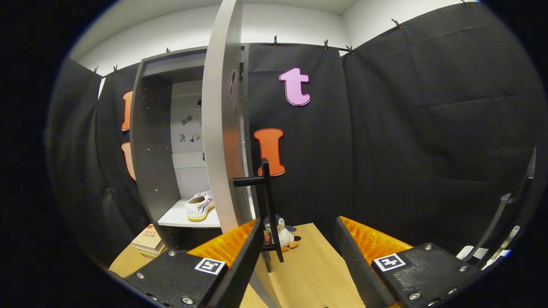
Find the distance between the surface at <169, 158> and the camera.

69.0 cm

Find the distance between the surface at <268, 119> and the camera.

109.2 cm

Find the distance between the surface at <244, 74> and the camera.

46.5 cm

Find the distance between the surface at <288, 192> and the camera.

113.0 cm

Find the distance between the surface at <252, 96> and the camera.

107.4 cm

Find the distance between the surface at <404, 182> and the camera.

80.4 cm

